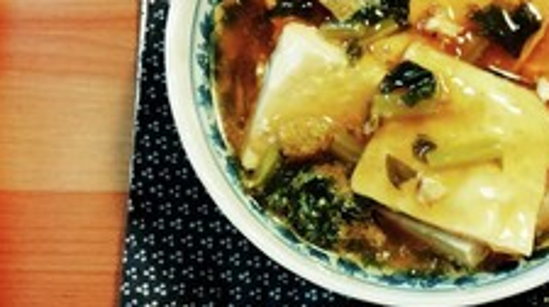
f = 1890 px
Camera distance of the folded fabric placemat at pixel (284, 305)? Answer: Depth: 610 millimetres.
What distance is the braised tofu block at pixel (459, 149) from the camera at? Answer: The depth is 567 millimetres.
i need the depth for the bowl of food at pixel (430, 49) Answer: The bowl of food at pixel (430, 49) sits about 574 millimetres away.
